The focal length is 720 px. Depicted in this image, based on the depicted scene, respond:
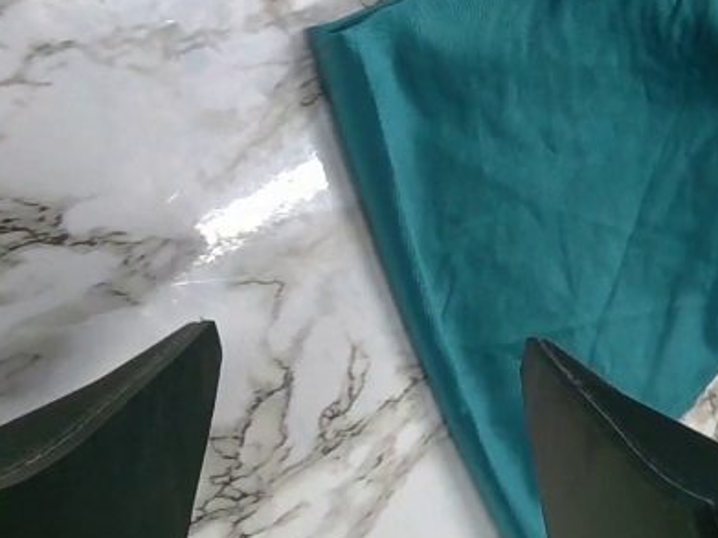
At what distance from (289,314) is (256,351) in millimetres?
14

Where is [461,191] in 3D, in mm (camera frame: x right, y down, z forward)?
(34, -25, 234)

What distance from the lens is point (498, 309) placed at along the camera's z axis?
0.834 feet

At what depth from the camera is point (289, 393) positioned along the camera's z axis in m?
0.218

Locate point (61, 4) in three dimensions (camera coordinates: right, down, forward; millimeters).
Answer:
(-66, -59, 162)

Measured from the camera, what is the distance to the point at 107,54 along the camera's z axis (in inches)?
6.69

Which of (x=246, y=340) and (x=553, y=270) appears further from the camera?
(x=553, y=270)

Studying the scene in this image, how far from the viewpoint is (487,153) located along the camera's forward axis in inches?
9.39

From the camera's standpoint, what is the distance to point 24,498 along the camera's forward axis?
76 mm

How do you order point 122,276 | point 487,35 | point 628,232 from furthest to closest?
1. point 628,232
2. point 487,35
3. point 122,276

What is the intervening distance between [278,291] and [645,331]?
7.52 inches

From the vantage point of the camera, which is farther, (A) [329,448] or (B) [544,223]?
(B) [544,223]

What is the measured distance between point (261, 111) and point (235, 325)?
60mm

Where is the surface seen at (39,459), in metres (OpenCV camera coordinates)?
(-0.037, 0.022, 0.084)

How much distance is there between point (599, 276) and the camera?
0.293m

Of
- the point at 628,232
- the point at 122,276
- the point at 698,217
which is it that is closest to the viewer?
the point at 122,276

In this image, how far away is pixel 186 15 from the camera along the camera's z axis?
0.586ft

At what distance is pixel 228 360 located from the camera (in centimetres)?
20.4

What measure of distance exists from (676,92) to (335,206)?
0.572 feet

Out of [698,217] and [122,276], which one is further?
[698,217]

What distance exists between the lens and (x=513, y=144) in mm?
245

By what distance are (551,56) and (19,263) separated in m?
0.182

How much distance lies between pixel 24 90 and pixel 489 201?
0.476 feet
